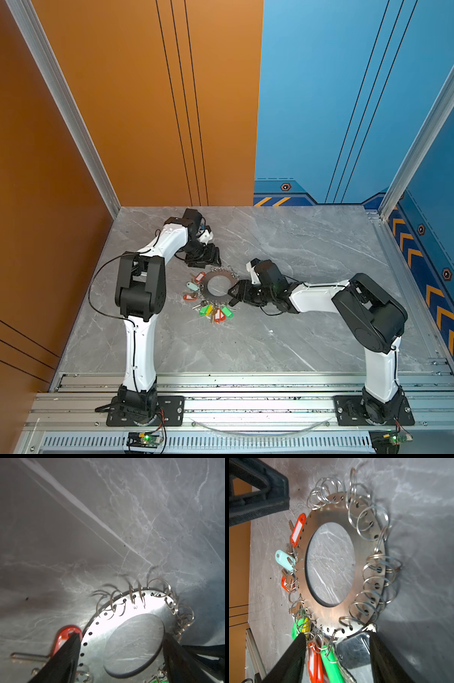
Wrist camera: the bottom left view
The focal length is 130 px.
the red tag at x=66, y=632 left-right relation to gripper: Left.
